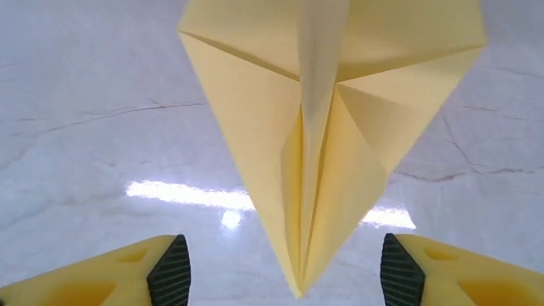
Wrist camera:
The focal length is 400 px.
1. What is the separation between the fingertips and the paper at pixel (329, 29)? No need to be exact. Spell it out.
seven centimetres
